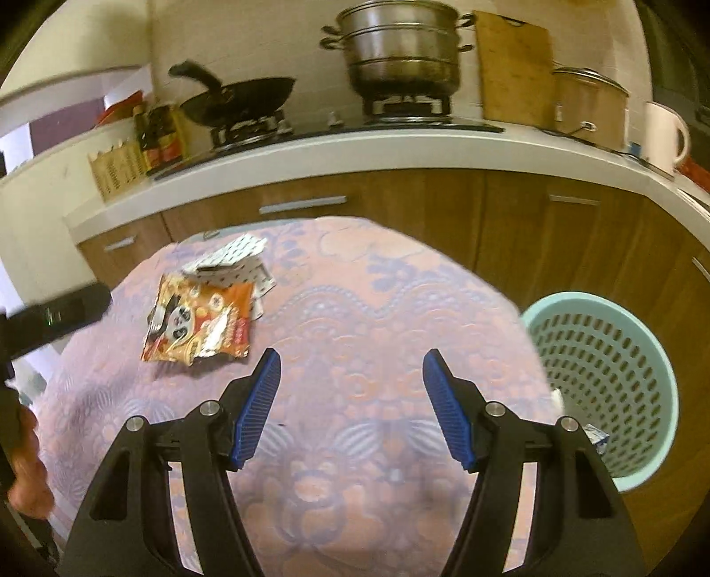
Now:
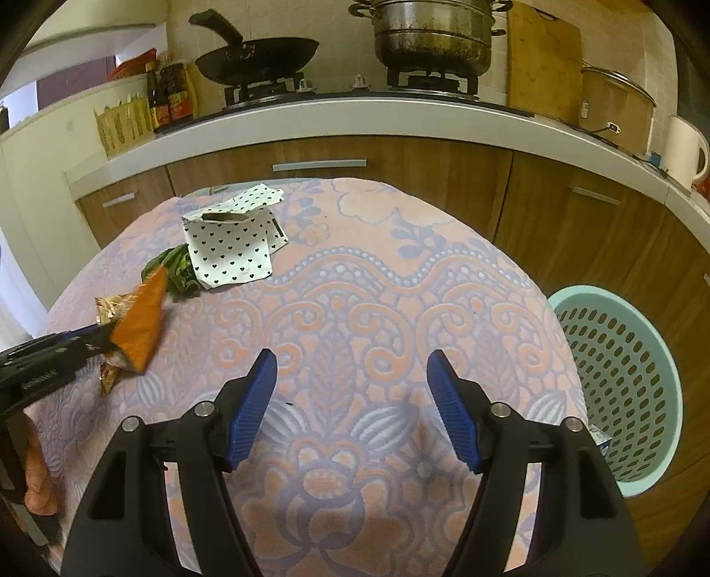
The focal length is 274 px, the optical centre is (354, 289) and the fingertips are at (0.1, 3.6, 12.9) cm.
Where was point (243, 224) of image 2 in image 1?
[234, 271]
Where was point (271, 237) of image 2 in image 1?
[260, 281]
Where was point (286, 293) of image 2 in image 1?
[275, 330]
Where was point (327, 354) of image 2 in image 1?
[311, 382]
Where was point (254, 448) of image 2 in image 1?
[254, 460]
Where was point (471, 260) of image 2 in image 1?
[440, 286]
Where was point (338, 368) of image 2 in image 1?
[321, 393]
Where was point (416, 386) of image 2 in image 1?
[387, 405]
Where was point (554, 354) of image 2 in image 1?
[520, 367]
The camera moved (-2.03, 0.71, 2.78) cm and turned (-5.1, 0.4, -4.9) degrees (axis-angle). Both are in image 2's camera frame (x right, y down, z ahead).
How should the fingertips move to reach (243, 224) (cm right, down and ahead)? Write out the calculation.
Match in image 1: (234, 271)
Lens distortion: too large to triangulate
Estimated depth: about 22.4 cm
Right of the camera: about -9.8 cm
Down from the camera: about -5.8 cm
From the fingertips = (right, down, depth) - fingertips = (-9.8, -5.8, 22.4) - (0.1, 3.6, 12.9) = (-9.9, -9.4, 9.5) cm
Between the fingers? no
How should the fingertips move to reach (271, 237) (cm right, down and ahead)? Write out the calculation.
Match in image 1: (260, 281)
Lens distortion: small
Without the rotation = (260, 281) rotated by (5.1, -0.4, 4.9) degrees = (259, 248)
Disparity in x = 259 - 271 = -12 px
Pixels from centre = 259 - 354 = -95 px
Depth = (focal length * move right - pixels from centre * move ahead) / disparity = (274 * (-2.03) - (-95) * 2.78) / (-12) = (-556.22 - (-264.1)) / (-12) = -292.12 / (-12) = 24.3 cm
Right of the camera: about -7.6 cm
Down from the camera: about -4.8 cm
From the fingertips = (right, down, depth) - fingertips = (-7.6, -4.8, 24.3) - (0.1, 3.6, 12.9) = (-7.7, -8.4, 11.4) cm
Between the fingers? no
